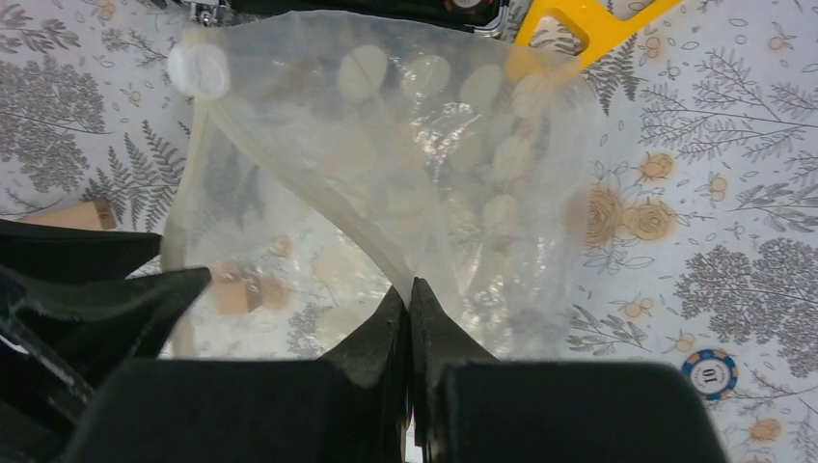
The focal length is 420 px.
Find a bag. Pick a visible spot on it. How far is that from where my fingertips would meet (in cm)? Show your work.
Where the fingertips would meet: at (410, 287), depth ≈ 14.9 cm
Bag: at (390, 137), depth ≈ 30.5 cm
Ahead = object depth − fingertip depth = 30.5 − 14.9 = 15.6 cm
Right of the fingertips ≈ -1.6 cm
Down from the fingertips ≈ -9.1 cm
Distance = √(ahead² + right² + down²) = √(15.6² + (-1.6)² + (-9.1)²) = 18.1 cm
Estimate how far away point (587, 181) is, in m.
0.30
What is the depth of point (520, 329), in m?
0.32
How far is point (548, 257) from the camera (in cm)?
30.7
